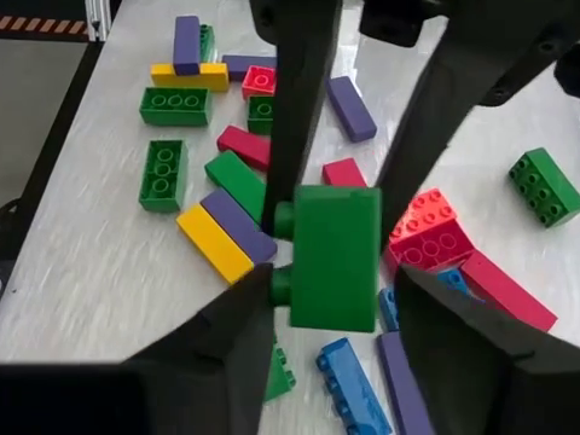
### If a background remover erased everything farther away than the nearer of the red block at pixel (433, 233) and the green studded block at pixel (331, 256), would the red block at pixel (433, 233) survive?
no

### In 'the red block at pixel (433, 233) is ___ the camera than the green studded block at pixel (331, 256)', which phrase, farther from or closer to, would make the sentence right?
farther from

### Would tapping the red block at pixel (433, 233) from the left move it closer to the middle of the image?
no

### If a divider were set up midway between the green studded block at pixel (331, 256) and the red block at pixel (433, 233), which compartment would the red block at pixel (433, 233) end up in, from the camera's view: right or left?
right

